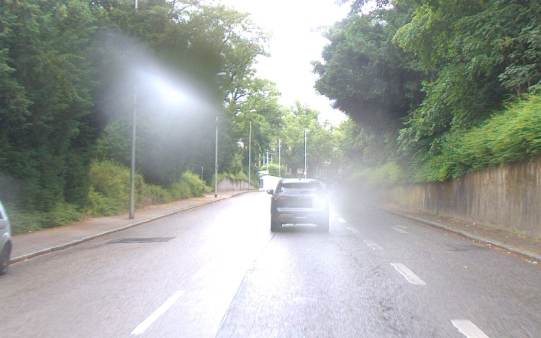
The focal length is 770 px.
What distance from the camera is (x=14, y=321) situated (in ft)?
30.6

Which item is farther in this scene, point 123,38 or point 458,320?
point 123,38

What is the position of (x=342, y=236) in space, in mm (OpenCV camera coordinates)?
(2114, 1882, 22548)

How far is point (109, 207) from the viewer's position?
34.5 m

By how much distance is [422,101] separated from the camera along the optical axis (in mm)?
41110

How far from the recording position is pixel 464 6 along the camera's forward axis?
91.9 ft

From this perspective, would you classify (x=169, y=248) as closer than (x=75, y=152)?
Yes

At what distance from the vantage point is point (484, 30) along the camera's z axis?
78.2 feet

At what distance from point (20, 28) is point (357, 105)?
25.2 meters

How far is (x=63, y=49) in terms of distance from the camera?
2429 centimetres

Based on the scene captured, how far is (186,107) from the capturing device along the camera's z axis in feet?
167

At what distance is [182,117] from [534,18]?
3168 cm

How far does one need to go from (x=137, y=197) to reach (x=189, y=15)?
31.9 feet

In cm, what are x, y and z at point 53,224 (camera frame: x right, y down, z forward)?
(-721, 175, 2619)

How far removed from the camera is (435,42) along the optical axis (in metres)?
32.5

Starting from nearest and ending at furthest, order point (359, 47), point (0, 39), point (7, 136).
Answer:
point (0, 39), point (7, 136), point (359, 47)

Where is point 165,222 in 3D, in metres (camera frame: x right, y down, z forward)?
(-4.37, 2.14, 32.47)

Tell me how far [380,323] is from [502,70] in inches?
736

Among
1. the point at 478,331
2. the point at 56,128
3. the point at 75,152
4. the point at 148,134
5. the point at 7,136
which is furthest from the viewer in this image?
the point at 148,134

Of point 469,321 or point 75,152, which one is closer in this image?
point 469,321

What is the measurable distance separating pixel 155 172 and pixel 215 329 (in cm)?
4151

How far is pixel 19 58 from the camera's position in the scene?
21.2 metres

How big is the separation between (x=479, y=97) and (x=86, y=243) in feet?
47.3
